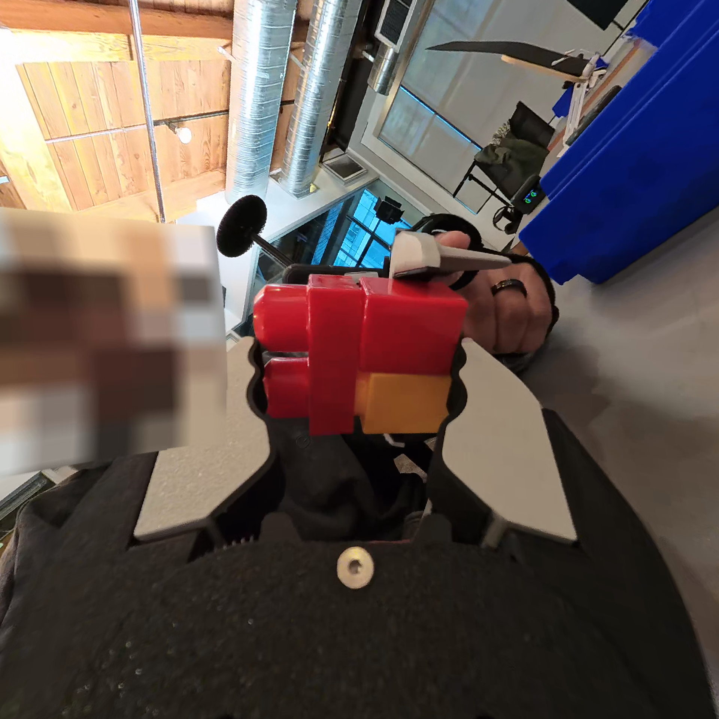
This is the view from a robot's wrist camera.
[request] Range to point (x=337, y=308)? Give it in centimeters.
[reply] 11.0 centimeters.
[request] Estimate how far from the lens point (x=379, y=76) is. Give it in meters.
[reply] 3.721 meters.
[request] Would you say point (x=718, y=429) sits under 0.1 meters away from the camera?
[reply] No.
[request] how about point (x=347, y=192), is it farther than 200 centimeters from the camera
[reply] Yes.
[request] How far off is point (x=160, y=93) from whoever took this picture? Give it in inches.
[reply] 98.2 inches.
